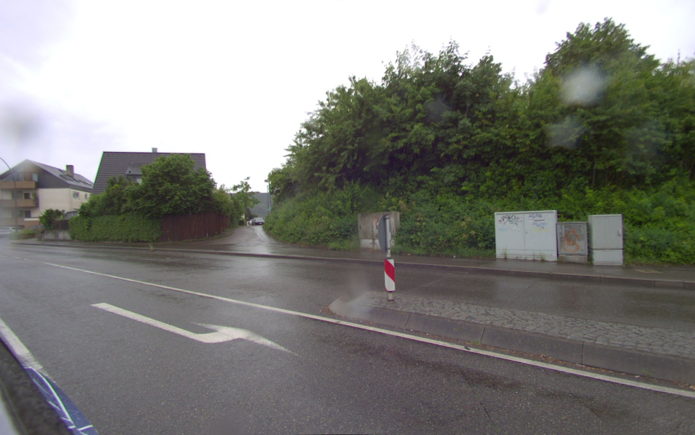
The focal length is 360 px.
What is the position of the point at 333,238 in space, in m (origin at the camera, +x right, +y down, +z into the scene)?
(-0.41, 0.98, 16.54)

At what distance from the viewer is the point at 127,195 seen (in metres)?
22.6

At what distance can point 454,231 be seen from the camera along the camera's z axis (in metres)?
13.3

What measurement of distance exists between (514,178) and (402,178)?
15.8 ft

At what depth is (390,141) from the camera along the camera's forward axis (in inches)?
657

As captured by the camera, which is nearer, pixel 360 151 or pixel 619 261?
pixel 619 261

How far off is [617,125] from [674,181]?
3.07 metres

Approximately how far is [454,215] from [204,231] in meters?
16.6

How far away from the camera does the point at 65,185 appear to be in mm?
56308

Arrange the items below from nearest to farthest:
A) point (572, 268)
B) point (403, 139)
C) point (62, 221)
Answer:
point (572, 268)
point (403, 139)
point (62, 221)

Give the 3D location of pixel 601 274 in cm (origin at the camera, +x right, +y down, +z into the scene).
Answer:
(617, 136, 860)

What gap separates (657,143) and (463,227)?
784 cm

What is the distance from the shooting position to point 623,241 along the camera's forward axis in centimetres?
1042

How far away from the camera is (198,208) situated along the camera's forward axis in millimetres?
23037

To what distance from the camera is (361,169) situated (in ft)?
61.6

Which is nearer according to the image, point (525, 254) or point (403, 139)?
point (525, 254)

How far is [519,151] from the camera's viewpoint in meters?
15.0

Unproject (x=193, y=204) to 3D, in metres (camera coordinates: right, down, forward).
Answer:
(-9.18, -0.73, 22.31)

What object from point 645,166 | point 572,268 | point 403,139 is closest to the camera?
point 572,268

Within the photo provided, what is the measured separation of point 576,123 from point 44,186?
6877cm

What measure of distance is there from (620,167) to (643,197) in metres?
1.23

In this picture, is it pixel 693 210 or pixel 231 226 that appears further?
pixel 231 226

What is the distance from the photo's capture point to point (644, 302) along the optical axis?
1071cm
